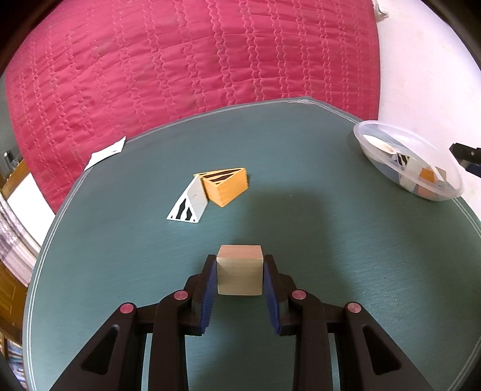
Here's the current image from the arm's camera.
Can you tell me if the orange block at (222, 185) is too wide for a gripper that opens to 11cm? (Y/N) N.
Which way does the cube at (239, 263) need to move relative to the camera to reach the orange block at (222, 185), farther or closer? Farther.
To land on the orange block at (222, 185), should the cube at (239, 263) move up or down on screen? Up.
